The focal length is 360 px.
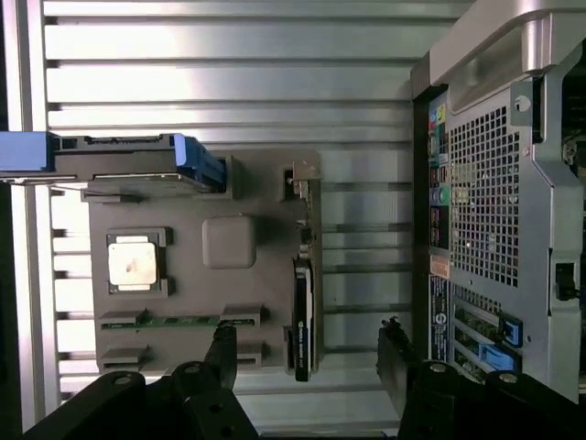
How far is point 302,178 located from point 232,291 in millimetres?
166

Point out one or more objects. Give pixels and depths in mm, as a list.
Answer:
- gpu [303, 311]: 270 mm

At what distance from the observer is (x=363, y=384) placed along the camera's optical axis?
35.6cm

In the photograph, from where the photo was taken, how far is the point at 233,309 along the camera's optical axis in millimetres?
337

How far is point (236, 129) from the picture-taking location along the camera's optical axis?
34.4 centimetres

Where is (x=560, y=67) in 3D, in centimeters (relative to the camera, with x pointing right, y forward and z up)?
(14.7, 19.6, 8.6)

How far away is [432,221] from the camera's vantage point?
1.078ft

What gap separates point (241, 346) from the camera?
337 millimetres

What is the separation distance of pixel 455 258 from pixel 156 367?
0.289 metres

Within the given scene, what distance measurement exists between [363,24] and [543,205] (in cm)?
24.5

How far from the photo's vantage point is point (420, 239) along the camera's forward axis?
0.336 m

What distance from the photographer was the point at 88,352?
1.147ft

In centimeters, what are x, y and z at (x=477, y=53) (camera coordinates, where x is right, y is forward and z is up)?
(11.9, 22.9, 11.0)

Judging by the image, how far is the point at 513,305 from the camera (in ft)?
0.706

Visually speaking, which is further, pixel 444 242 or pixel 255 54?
pixel 255 54

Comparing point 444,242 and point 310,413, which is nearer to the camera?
point 444,242

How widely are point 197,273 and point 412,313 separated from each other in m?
0.208

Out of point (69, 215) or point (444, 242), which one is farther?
point (69, 215)
